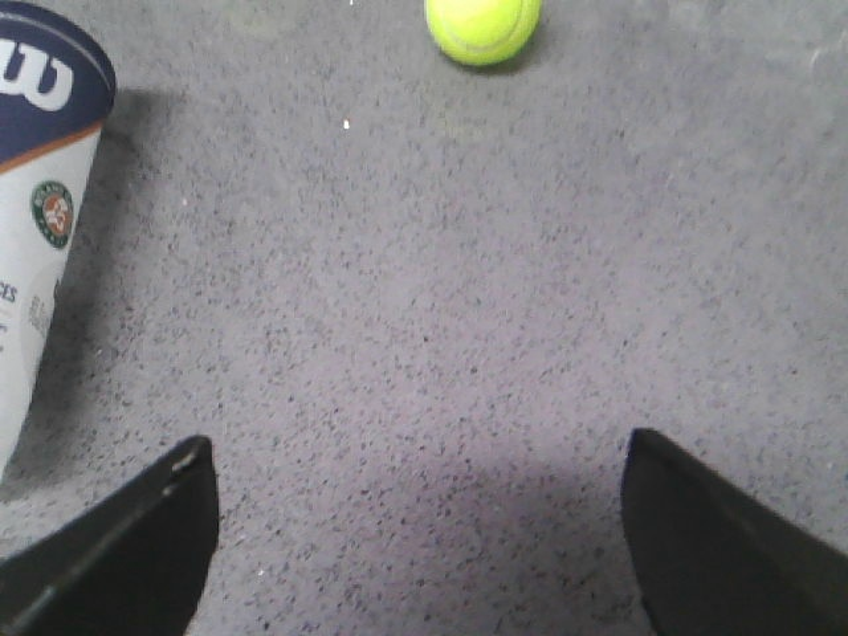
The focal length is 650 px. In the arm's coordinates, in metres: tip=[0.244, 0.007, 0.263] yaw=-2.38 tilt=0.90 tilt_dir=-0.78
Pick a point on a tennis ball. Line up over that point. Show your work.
Tennis ball: pixel (478, 32)
Going straight down, the gripper lands at: (449, 596)
Gap right in the image ~ 0.026 m
Gap up in the image ~ 0.287 m
Image right, in the arm's axes = (cos(yaw), sin(yaw)) = (cos(-2.38), sin(-2.38)) = (-0.724, -0.690)
Image up, in the arm's axes = (-sin(yaw), cos(yaw)) = (0.690, -0.724)
Move = gap right * image right + gap up * image up = 0.026 * (-0.724, -0.690) + 0.287 * (0.690, -0.724) = (0.179, -0.226) m
Target = tip + move = (0.244, 0.007) + (0.179, -0.226) = (0.423, -0.219) m
Length of the move = sqrt(0.179**2 + (-0.226)**2) = 0.288 m
Lined up already (within 0.02 m)? 0.288 >= 0.02, so no
